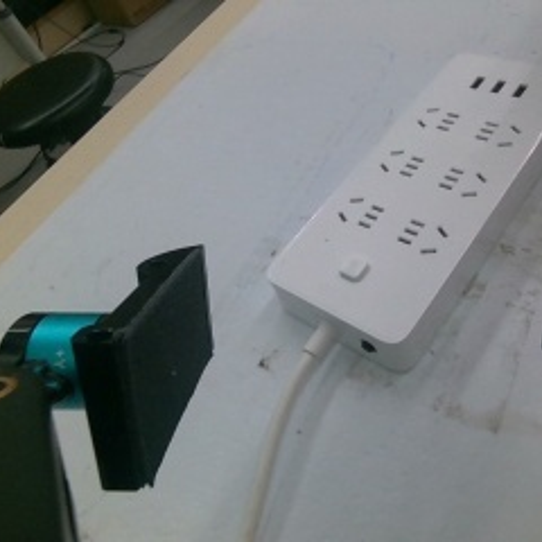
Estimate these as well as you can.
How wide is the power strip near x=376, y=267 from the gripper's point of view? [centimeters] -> 8.8 cm
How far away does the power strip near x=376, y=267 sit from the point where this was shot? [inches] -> 9.6 in
